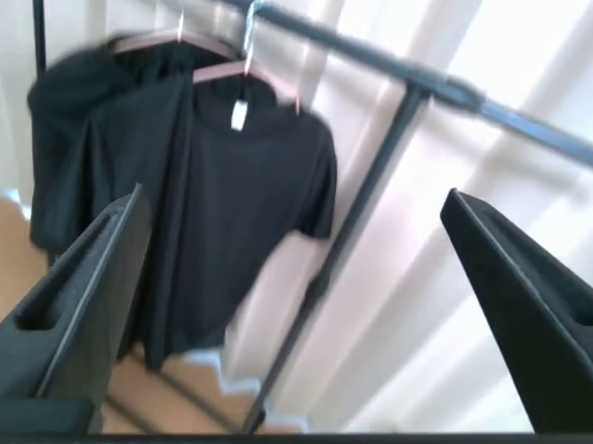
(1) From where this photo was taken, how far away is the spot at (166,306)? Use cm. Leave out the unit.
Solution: 80.0
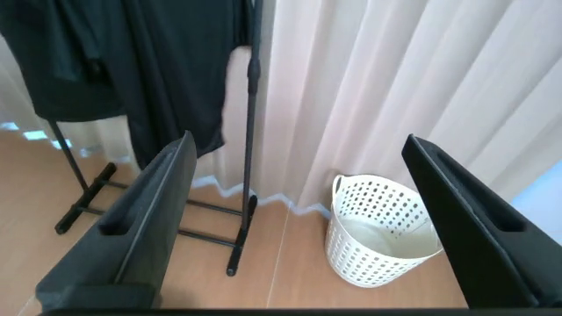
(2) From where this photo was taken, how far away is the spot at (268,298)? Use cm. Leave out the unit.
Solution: 110.1
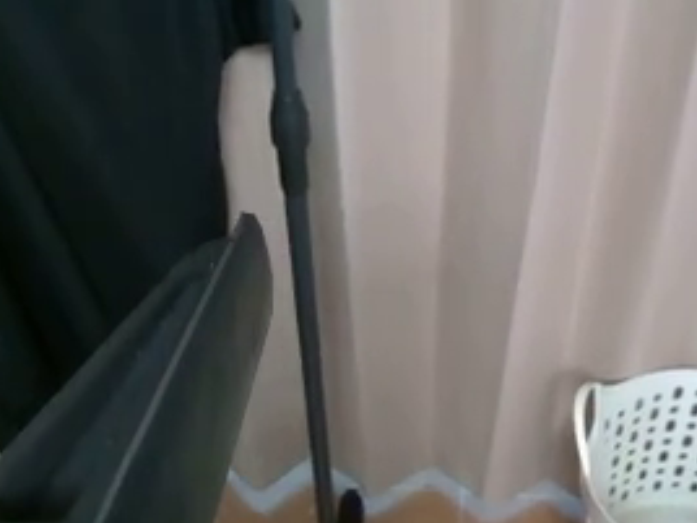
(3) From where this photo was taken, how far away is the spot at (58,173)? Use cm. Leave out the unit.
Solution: 92.4
